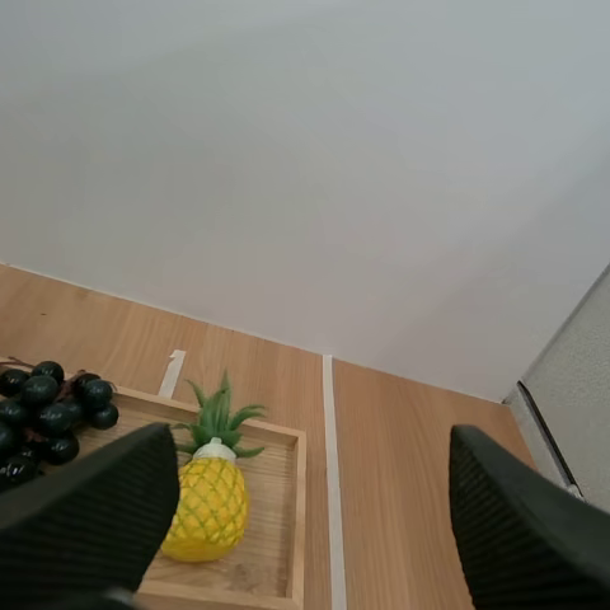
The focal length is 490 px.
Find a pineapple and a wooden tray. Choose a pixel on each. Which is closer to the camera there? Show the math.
Pineapple: at (209, 524), depth: about 31.0 cm
Wooden tray: at (259, 577), depth: about 34.9 cm
Compare the depths: 31.0 < 34.9
Closer to the camera: pineapple
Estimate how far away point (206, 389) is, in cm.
48.2
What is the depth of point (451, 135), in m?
0.476
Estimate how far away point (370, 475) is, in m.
0.478
